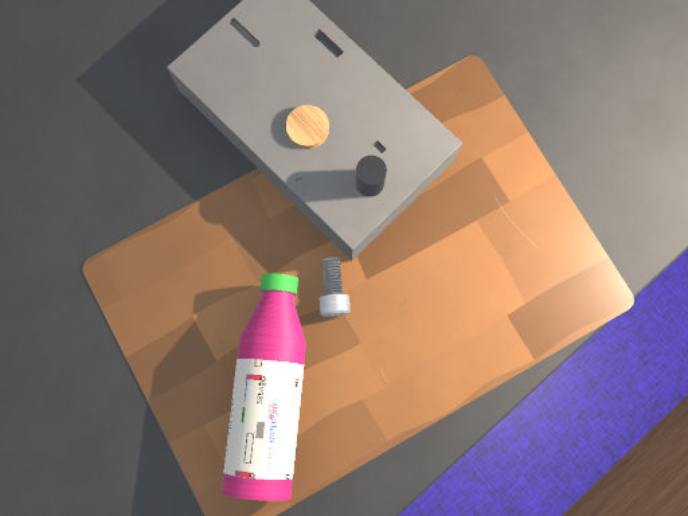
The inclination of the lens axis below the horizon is 79 degrees.
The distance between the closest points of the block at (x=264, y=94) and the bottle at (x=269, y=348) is 2 inches.
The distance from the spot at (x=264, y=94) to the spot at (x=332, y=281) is 6 inches.
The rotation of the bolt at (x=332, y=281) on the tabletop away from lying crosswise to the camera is 85 degrees.
